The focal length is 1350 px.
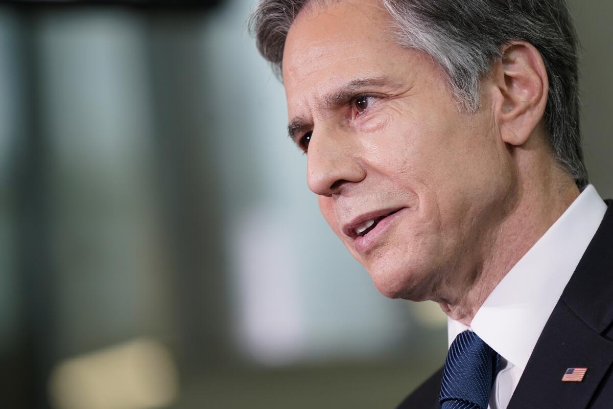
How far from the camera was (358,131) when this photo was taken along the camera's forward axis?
8.70ft

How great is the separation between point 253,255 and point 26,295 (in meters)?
1.07

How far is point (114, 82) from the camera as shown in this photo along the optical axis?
6430 mm

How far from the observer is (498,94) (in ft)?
8.59

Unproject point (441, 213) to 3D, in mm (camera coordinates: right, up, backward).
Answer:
(251, -18, -2531)

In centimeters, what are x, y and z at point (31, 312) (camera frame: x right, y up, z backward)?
(-127, -50, -627)

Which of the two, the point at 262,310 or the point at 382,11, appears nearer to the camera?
the point at 382,11

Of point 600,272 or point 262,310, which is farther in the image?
point 262,310

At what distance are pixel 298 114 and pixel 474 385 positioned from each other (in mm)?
699

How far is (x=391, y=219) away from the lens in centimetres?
260

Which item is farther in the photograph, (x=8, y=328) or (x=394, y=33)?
(x=8, y=328)

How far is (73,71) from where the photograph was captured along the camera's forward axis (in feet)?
21.0

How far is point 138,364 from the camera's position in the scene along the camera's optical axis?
246 inches

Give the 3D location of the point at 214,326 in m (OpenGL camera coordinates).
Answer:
(-0.43, -0.57, -6.31)

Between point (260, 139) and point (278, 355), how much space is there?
40.2 inches

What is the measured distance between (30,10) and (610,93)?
9.03ft

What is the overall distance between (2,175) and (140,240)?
70cm

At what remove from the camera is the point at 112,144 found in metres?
6.45

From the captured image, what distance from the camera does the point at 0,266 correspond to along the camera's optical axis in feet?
20.6

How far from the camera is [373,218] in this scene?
264 centimetres

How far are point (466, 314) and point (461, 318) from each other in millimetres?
45
